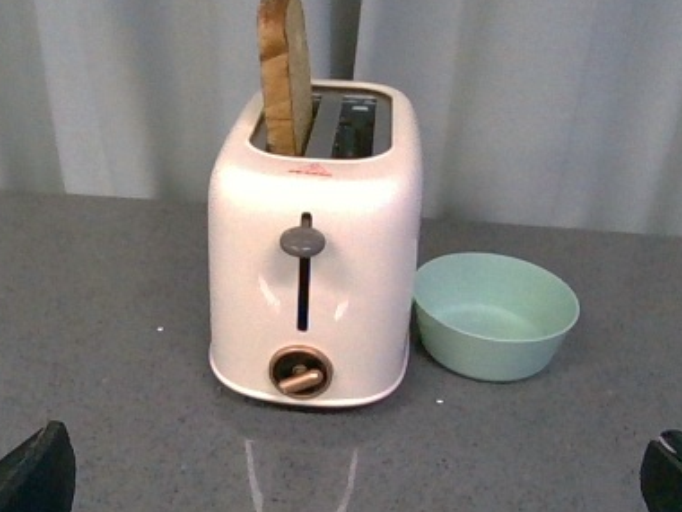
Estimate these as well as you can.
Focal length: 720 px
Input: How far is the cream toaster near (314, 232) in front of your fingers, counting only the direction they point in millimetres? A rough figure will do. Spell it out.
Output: two hundred sixty-four millimetres
